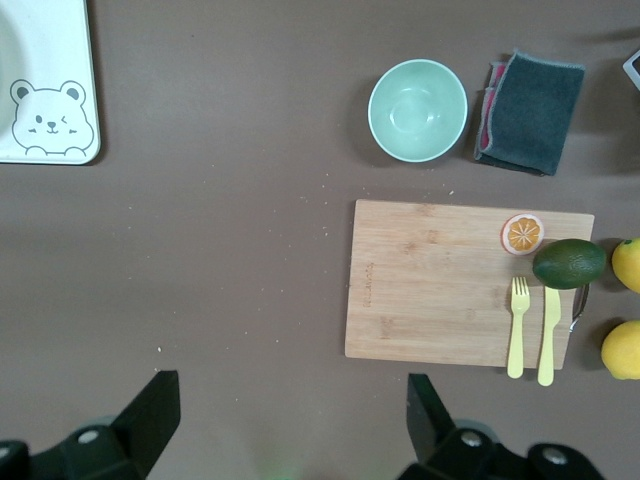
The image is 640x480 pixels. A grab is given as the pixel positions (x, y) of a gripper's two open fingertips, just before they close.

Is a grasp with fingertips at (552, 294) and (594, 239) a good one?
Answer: Yes

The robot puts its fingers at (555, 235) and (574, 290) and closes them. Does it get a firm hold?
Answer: Yes

